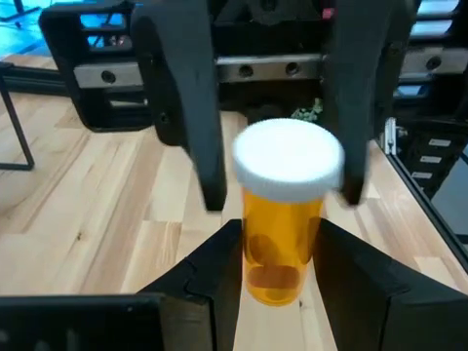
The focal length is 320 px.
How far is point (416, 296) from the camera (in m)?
0.057
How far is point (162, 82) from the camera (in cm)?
12.6
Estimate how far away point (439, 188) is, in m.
0.729
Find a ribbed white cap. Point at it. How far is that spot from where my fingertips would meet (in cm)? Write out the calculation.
Where the fingertips would meet: at (277, 233), depth ~ 11.0 cm
Ribbed white cap: at (289, 154), depth ~ 7.6 cm
Ahead = object depth - fingertip depth = 7.6 - 11.0 = -3.4 cm
Right of the fingertips ~ 0.0 cm
Down from the fingertips ~ -2.5 cm
Distance = sqrt(ahead**2 + right**2 + down**2) = sqrt((-3.4)**2 + 0.0**2 + (-2.5)**2) = 4.2 cm
